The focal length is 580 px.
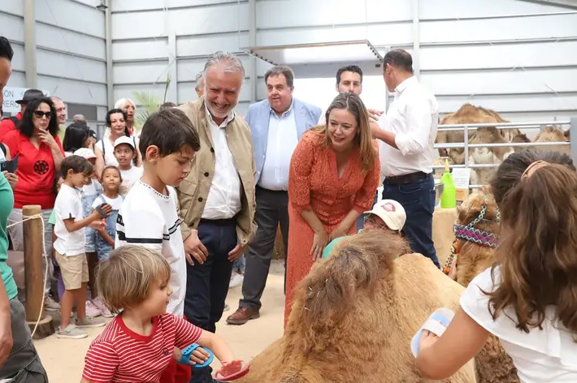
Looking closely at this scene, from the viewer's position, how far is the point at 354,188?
3.39 metres

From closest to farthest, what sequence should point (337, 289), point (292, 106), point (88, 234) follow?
point (337, 289), point (292, 106), point (88, 234)

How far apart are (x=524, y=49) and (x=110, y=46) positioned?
1466 cm

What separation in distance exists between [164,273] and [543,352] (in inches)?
46.6

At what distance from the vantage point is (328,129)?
128 inches

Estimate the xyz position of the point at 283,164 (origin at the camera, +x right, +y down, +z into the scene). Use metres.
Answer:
(-0.04, -0.21, 4.45)

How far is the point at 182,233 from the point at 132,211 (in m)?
0.58

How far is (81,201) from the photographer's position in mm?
5265

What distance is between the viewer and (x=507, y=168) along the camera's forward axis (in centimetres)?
167

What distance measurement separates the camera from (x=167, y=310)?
2455 mm

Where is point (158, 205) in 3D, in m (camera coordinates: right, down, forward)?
(-0.52, 0.06, 2.38)

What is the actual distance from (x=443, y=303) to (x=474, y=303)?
2.60 ft

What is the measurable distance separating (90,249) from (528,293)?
4.82 metres

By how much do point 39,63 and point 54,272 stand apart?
1443cm

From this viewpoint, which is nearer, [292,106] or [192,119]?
[192,119]

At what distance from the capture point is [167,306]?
7.37 ft

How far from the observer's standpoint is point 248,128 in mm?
3441

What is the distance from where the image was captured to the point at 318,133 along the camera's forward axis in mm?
3352

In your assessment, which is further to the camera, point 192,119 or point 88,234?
point 88,234

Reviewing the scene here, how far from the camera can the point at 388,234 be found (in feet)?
6.24

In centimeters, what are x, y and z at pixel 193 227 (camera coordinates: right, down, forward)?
(-49, 19, 304)

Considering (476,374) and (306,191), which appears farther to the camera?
(306,191)

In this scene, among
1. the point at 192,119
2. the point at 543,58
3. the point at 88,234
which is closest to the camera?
the point at 192,119
